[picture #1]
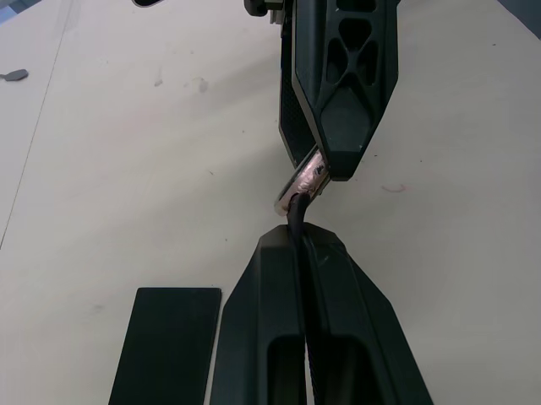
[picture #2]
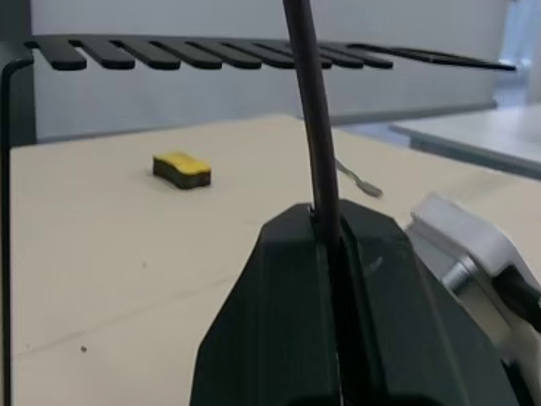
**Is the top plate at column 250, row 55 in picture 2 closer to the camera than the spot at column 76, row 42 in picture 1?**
Yes

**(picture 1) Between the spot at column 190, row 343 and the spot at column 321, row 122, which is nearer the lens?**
The spot at column 321, row 122

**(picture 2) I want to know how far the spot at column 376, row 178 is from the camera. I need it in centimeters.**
66.8 cm

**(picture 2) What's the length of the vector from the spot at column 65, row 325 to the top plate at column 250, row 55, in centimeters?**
26.2 cm

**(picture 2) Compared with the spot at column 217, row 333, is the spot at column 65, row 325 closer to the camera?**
No

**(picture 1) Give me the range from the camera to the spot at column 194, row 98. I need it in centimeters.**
29.5 cm

